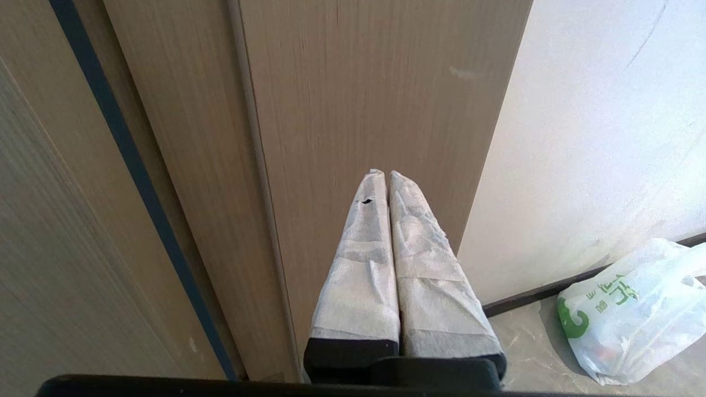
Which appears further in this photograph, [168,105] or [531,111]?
[531,111]

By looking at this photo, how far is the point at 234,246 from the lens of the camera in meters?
0.308

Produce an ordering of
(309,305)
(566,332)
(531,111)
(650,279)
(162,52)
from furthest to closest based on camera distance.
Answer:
(566,332) → (650,279) → (531,111) → (309,305) → (162,52)

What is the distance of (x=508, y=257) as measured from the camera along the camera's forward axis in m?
0.779

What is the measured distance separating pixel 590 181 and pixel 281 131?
68.7 centimetres

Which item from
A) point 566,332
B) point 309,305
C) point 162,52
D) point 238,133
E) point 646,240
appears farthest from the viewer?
point 646,240

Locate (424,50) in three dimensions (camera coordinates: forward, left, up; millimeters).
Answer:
(237, -47, 96)

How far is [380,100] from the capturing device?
24.8 centimetres

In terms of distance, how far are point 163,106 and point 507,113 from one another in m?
0.455

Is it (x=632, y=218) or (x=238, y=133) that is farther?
(x=632, y=218)

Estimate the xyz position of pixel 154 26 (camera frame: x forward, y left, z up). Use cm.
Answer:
(19.5, 10.6, 9.2)

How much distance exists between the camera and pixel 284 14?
19.8cm

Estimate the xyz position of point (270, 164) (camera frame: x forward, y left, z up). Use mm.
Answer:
(252, 57, 23)

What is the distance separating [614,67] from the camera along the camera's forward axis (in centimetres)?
53.7

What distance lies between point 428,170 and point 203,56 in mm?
185

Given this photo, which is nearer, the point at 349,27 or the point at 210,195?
the point at 349,27

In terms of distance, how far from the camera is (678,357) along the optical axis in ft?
2.728

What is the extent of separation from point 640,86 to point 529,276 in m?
0.472

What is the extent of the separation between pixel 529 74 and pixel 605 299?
559 millimetres

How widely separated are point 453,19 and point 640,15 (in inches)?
17.16

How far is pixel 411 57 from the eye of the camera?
0.237 m

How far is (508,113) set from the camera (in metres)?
0.521

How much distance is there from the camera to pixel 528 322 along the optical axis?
90.1 cm
